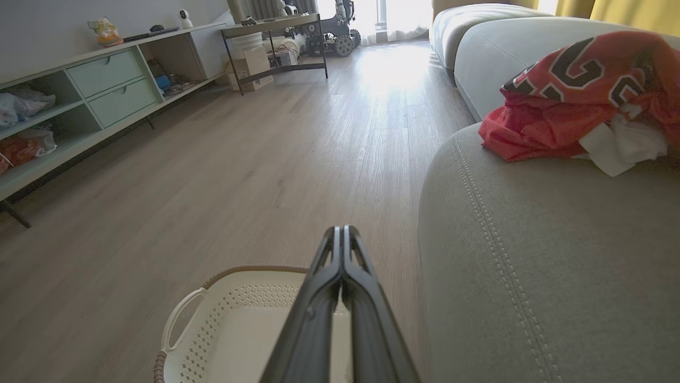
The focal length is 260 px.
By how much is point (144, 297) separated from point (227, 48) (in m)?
1.871

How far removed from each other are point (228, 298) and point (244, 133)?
118.3 centimetres

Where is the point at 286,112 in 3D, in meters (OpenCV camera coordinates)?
(-0.334, -0.506, 1.694)

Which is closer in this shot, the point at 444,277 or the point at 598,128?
the point at 598,128

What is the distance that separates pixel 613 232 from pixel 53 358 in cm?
101.5

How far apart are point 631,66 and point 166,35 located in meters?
2.183

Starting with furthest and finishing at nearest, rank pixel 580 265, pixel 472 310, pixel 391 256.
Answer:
pixel 391 256, pixel 472 310, pixel 580 265

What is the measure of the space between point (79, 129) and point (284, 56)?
1823mm

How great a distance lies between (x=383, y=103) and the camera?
5.116 ft

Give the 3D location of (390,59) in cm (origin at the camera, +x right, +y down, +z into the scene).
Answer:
(49.1, -125.0, 249.6)

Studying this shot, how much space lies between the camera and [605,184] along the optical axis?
25.1 centimetres

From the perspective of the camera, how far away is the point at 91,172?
54.32 inches

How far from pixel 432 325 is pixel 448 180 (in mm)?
202

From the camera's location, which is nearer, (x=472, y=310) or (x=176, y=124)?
(x=472, y=310)

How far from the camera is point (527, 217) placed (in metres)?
0.255

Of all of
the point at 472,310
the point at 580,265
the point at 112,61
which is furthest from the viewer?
the point at 112,61

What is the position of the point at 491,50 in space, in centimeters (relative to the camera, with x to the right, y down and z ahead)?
(56.0, -51.4, 94.9)

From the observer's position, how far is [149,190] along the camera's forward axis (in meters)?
1.132

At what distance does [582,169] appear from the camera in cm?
27.3

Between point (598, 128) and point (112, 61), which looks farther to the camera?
point (112, 61)

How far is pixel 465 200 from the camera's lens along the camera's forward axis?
0.318 metres

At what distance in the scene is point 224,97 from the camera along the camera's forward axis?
7.255ft

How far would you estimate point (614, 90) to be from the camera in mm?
212
